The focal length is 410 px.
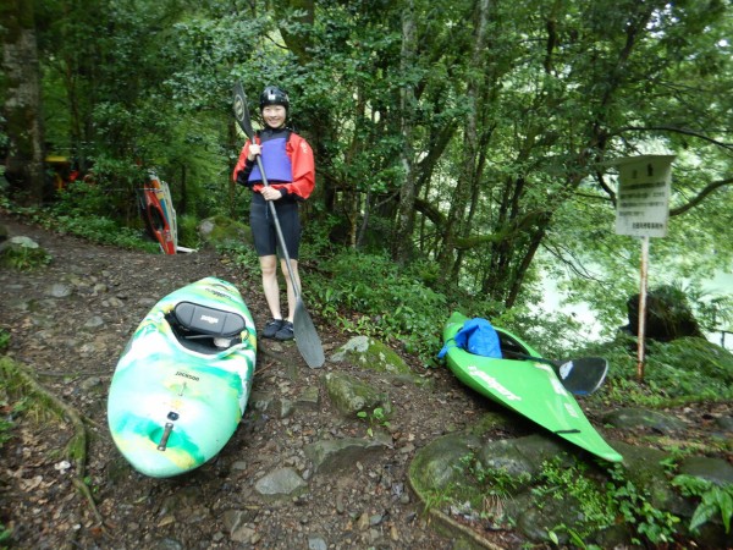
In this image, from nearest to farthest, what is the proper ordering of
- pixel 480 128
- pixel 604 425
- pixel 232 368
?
pixel 232 368, pixel 604 425, pixel 480 128

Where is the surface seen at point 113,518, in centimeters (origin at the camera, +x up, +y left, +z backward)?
(-125, 129, -210)

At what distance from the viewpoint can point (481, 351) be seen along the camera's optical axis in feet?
12.2

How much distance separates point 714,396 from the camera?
402 centimetres

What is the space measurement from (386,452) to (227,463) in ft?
3.32

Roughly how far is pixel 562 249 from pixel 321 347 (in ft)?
32.6

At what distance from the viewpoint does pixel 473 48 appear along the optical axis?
577 centimetres

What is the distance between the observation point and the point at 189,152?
27.0ft

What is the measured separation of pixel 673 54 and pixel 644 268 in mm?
2847

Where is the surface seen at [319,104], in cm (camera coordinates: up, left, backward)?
(173, 48, -418)

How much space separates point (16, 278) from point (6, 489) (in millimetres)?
2542

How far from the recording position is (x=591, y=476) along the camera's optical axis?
246 cm

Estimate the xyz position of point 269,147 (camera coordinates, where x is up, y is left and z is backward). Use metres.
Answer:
(1.03, 0.78, -3.31)

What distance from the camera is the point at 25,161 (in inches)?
225

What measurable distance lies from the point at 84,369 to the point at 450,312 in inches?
171

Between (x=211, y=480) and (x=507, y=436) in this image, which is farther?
(x=507, y=436)

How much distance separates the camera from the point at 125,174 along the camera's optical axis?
6.49 m

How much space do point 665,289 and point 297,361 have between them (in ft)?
25.4

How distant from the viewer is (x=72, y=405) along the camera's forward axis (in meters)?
2.63

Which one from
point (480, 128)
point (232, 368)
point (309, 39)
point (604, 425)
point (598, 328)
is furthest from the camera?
point (598, 328)

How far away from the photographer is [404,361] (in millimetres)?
3969

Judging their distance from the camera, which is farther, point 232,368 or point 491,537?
point 232,368

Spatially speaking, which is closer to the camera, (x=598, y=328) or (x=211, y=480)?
(x=211, y=480)
